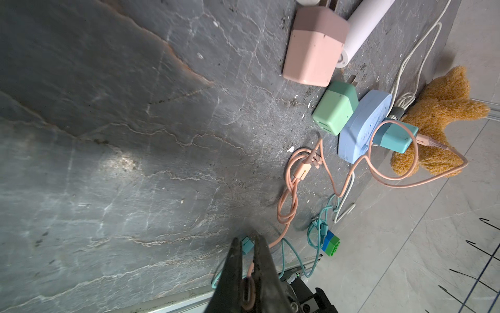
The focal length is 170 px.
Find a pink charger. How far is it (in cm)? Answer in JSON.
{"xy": [320, 29], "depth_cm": 11.8}
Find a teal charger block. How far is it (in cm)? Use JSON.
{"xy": [391, 137], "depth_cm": 27.1}
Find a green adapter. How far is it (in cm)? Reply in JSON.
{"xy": [337, 104], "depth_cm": 18.6}
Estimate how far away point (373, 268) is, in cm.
62.1
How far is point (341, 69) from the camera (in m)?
0.203
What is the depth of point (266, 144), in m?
0.176
